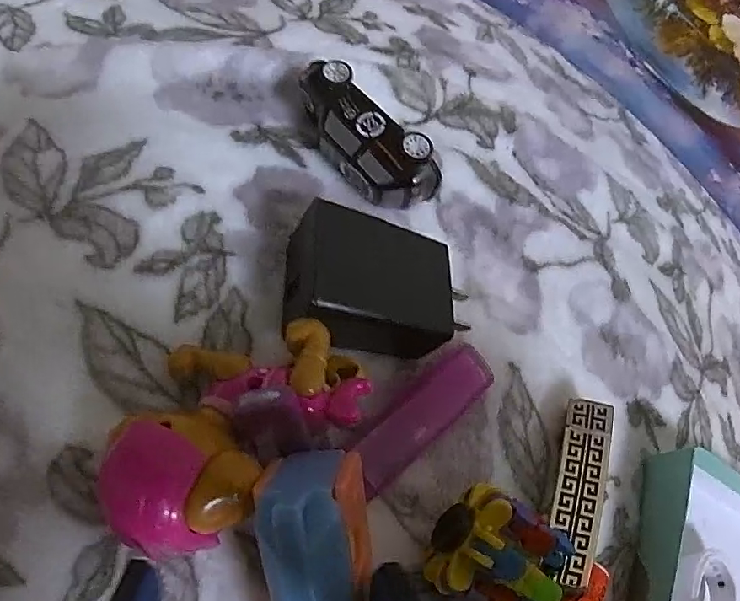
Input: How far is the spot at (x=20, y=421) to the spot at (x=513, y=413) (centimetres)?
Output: 17.6 cm
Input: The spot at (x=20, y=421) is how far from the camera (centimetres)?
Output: 12.4 cm
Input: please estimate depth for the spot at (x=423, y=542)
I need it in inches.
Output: 6.3 in
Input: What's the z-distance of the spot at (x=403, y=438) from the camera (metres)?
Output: 0.163 m
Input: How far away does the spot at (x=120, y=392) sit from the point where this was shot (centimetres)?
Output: 14.0 cm
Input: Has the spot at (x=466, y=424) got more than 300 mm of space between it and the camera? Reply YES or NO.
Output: NO
